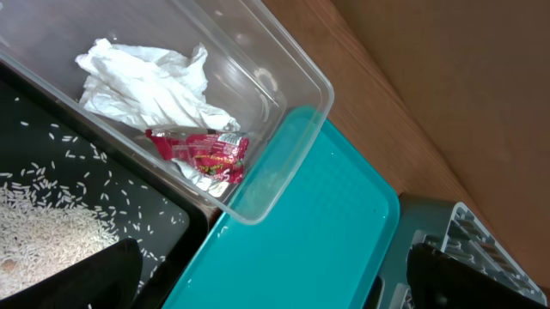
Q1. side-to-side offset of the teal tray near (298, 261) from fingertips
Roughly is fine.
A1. right: 3 cm

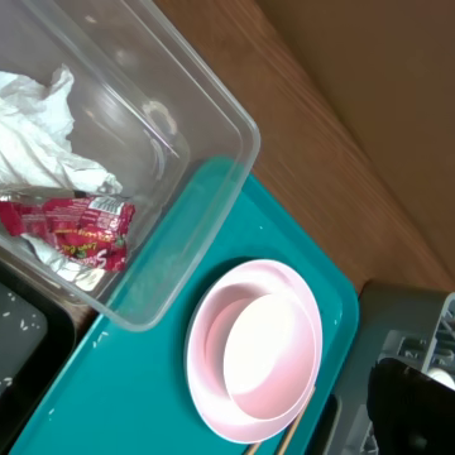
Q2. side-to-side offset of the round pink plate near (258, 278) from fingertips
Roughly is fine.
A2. right: 9 cm

